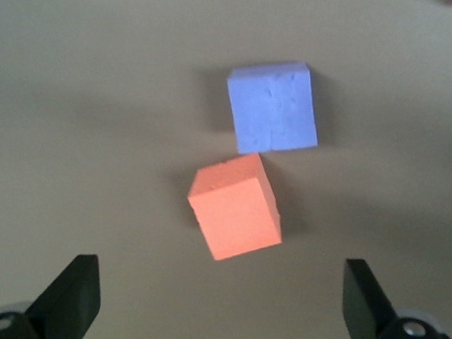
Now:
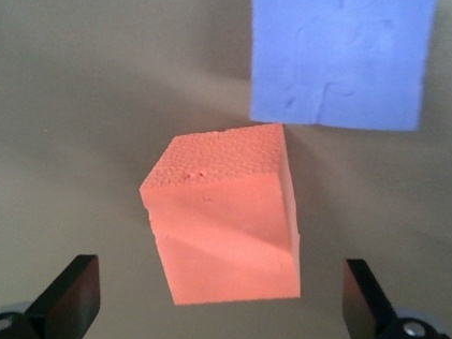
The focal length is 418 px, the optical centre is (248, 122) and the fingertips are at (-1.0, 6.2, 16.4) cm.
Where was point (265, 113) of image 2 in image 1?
[245, 149]
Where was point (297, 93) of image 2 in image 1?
[258, 137]
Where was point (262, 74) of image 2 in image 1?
[239, 130]
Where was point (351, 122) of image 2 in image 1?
[287, 146]
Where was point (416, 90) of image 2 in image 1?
[313, 127]
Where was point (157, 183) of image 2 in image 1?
[195, 194]
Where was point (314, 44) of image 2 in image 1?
[261, 113]
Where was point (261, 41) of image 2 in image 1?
[236, 115]
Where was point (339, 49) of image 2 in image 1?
[274, 114]
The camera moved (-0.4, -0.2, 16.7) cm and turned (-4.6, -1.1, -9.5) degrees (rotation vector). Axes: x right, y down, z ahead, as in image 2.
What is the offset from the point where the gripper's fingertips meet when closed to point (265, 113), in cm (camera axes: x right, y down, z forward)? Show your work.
Same point in image 1: (245, 149)
Lens distortion: small
With the camera's turn undone = (245, 149) rotated by (4.6, 1.1, 9.5) degrees = (251, 115)
Parallax in x = 251 - 265 = -14 px
Pixels from centre = 251 - 248 = 3 px
Depth = (focal length × move right - pixels from centre × move ahead) / parallax = (418 × (-0.4) - 3 × 16.7) / (-14) = (-167.2 - 50.1) / (-14) = -217.3 / (-14) = 15.5 cm
Right of the camera = (x - centre x) × depth / focal length = (265 - 248) × 15.5 / 418 = 0.6 cm
Down from the camera = (y - centre y) × depth / focal length = (113 - 122) × 15.5 / 418 = -0.3 cm
Offset = (right, down, depth) - fingertips = (0.6, -0.3, 15.5) - (-1.0, 6.2, 16.4) = (1.6, -6.5, -0.9) cm
Is that point where the fingertips would close? no
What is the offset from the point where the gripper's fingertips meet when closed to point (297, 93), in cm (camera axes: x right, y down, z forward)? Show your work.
Same point in image 1: (258, 137)
Lens distortion: small
With the camera's turn undone = (258, 137) rotated by (4.6, 1.1, 9.5) degrees = (266, 106)
Parallax in x = 266 - 297 = -31 px
Pixels from centre = 266 - 248 = 18 px
Depth = (focal length × move right - pixels from centre × move ahead) / parallax = (418 × (-0.4) - 18 × 16.7) / (-31) = (-167.2 - 300.6) / (-31) = -467.8 / (-31) = 15.1 cm
Right of the camera = (x - centre x) × depth / focal length = (297 - 248) × 15.1 / 418 = 1.8 cm
Down from the camera = (y - centre y) × depth / focal length = (93 - 122) × 15.1 / 418 = -1.0 cm
Offset = (right, down, depth) - fingertips = (1.8, -1.0, 15.1) - (-1.0, 6.2, 16.4) = (2.8, -7.2, -1.3) cm
Is that point where the fingertips would close? no
